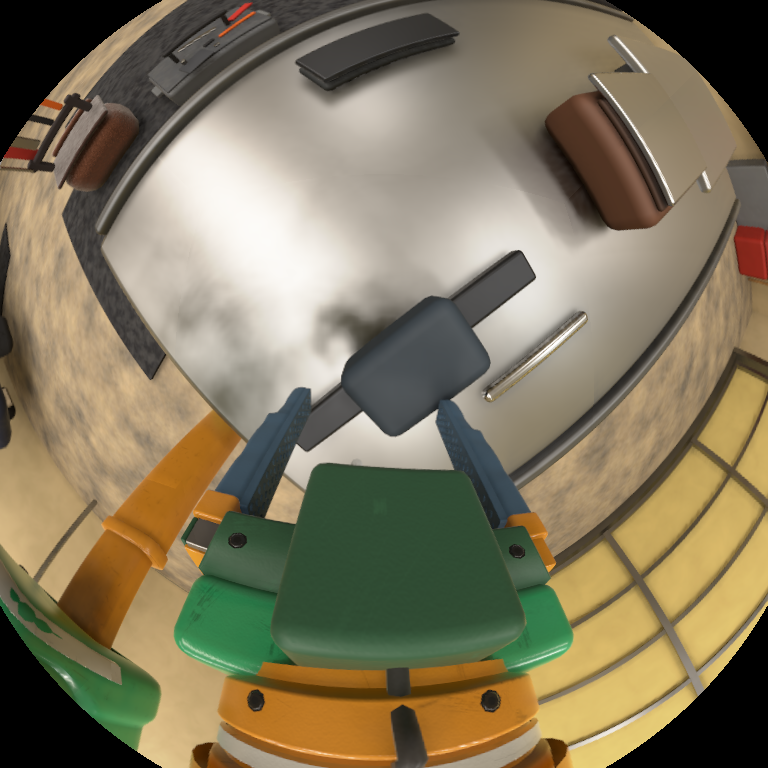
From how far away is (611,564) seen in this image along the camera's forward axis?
1.332 meters

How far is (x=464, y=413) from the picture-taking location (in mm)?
248

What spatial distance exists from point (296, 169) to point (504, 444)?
33.2cm

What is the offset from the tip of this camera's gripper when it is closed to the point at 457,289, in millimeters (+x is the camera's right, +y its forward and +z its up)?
(67, 38, 92)

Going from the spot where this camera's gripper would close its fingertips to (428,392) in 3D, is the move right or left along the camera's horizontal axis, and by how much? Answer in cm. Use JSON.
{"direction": "right", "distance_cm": 3.4}

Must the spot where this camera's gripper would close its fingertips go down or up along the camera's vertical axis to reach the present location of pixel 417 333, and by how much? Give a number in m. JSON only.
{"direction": "up", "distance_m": 0.043}

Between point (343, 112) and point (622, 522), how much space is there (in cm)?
300.9

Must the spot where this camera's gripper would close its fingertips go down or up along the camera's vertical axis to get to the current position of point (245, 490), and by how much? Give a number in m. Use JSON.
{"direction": "down", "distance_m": 0.021}

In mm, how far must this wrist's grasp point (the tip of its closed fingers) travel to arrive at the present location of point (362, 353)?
35

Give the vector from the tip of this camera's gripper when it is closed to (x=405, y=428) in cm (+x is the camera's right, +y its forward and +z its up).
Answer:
(2.0, 0.8, -1.6)

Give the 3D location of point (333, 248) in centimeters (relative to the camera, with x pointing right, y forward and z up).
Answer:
(-4.0, 19.0, 10.7)

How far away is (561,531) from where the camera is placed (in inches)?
62.76

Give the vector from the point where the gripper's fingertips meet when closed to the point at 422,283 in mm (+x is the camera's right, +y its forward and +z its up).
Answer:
(37, 36, 95)

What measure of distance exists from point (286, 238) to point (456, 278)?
143mm

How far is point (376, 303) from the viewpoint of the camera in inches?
8.19

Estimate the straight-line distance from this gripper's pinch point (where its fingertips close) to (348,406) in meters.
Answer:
0.057

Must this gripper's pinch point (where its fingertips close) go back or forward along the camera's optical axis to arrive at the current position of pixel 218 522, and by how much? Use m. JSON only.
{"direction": "back", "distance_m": 0.110}

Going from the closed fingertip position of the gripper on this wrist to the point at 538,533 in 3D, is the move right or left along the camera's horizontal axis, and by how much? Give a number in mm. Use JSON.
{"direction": "right", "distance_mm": 55}

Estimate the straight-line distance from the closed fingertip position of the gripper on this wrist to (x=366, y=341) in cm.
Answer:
7.1

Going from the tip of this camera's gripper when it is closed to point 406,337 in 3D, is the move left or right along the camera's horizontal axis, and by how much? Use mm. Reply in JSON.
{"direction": "right", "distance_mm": 19}
